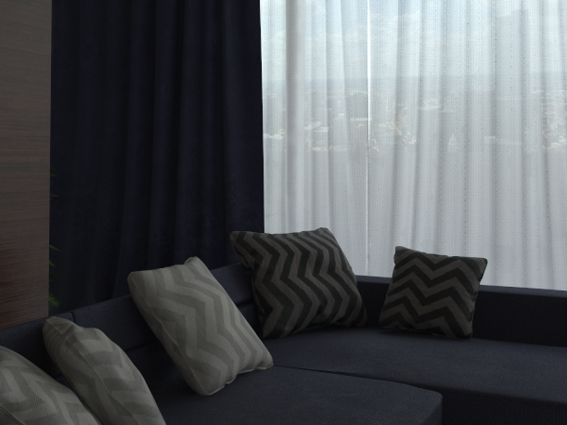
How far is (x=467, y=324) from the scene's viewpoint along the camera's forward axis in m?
3.50

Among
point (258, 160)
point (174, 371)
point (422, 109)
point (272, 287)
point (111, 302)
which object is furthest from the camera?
point (258, 160)

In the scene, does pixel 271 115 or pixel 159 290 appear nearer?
pixel 159 290

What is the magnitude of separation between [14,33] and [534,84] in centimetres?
254

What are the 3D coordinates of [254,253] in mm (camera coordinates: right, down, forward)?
(-127, 177, 3581)

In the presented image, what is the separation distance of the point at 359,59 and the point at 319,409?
242cm

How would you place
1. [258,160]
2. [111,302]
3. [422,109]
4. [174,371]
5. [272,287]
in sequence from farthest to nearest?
1. [258,160]
2. [422,109]
3. [272,287]
4. [174,371]
5. [111,302]

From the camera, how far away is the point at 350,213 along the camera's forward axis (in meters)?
4.56

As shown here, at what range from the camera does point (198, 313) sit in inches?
107

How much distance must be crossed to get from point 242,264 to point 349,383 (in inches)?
36.3

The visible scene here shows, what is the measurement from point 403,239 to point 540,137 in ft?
2.87

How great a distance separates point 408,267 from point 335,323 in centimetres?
41

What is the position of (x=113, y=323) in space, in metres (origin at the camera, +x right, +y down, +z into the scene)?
(-0.54, 0.35, 2.63)

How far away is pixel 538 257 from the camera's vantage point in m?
4.22

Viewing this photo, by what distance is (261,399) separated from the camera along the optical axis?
2606 mm

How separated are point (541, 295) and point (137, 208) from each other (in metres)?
2.44

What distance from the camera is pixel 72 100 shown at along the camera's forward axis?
516cm

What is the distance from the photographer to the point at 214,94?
4.76 meters

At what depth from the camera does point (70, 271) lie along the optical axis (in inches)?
204

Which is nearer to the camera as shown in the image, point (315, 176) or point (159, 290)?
point (159, 290)

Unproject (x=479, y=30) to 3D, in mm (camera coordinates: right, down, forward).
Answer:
(1009, -943, 4254)

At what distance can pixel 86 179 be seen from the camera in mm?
5101

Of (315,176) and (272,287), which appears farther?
(315,176)
